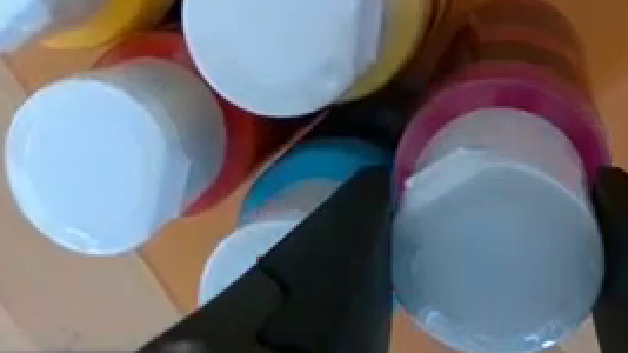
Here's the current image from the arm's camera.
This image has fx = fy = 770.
If the white cap at pixel [114, 135] and the small magenta paint bottle at pixel [502, 156] were packed in a box in reverse order from how the photo shows them, which side would the small magenta paint bottle at pixel [502, 156] be on, left or right?
left

After turning the image a quarter turn clockwise, would the small magenta paint bottle at pixel [502, 156] sit above or below the white cap at pixel [114, 135]?
below

